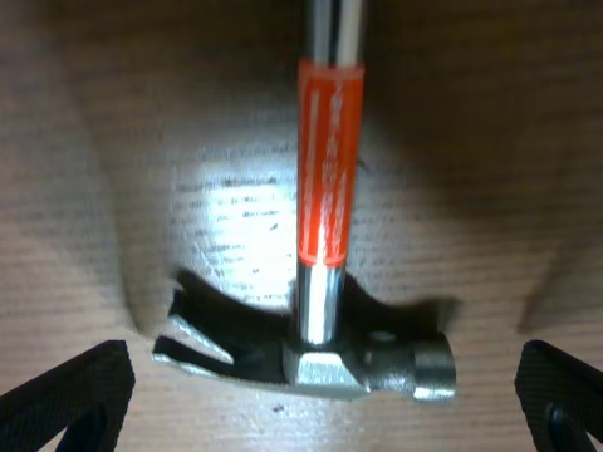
Before approaching the hammer, how far must I move horizontally and vertically to be lined up (mm)? Roughly is fine. Positive means right and up.
=> [4, 10]
